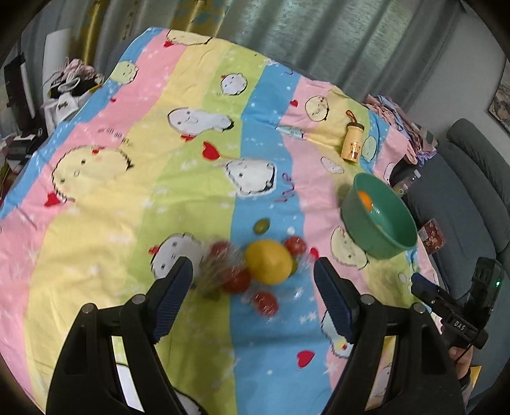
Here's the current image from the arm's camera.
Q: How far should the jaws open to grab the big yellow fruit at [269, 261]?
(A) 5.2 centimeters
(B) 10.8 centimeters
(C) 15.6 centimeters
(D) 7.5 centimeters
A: A
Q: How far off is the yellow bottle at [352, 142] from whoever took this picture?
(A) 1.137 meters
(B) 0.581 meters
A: B
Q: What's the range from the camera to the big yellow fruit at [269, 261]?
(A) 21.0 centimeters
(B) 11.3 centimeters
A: A
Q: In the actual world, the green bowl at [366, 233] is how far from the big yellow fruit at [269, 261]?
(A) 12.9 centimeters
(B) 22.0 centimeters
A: B
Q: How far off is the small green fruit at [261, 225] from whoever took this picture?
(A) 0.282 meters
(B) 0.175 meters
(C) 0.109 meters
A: A
